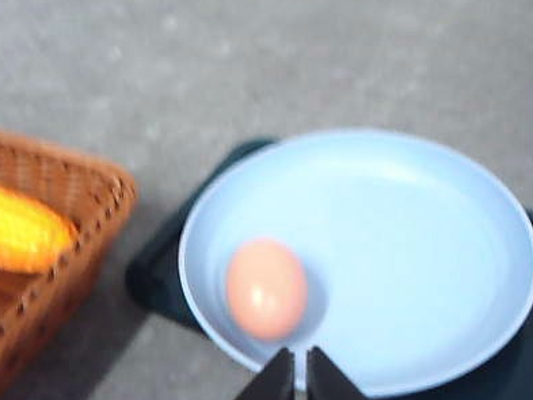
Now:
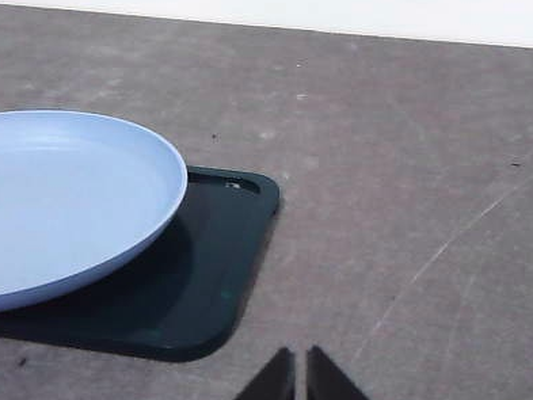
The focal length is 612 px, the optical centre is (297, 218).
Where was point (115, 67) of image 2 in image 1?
[419, 46]
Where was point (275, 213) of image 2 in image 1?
out of view
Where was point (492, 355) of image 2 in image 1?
out of view
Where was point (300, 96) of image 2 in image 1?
out of view
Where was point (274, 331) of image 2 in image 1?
out of view
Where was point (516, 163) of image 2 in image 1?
out of view
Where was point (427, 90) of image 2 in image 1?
out of view
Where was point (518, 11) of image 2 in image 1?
out of view
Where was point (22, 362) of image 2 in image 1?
out of view
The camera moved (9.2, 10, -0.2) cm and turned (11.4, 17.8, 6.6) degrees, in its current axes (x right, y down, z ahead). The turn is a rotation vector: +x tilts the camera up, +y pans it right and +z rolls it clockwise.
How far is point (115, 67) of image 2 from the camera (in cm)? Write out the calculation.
Same point in image 1: (419, 46)
Lens distortion: small
Corrected for the turn = (419, 46) rotated by (-11.4, -17.8, -6.6) degrees = (213, 172)
Parallax in y = 172 - 67 = 105 px
Pixels from centre = 172 - 218 = -46 px
Depth = (focal length * move down - pixels from centre * move ahead) / parallax = (612 * 10 - (-46) * (-0.2)) / 105 = (6120 - 9.2) / 105 = 6110.8 / 105 = 58.2 cm
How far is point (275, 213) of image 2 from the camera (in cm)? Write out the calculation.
Same point in image 1: out of view, so can't triangulate
Estimated depth ≈ 38.1 cm
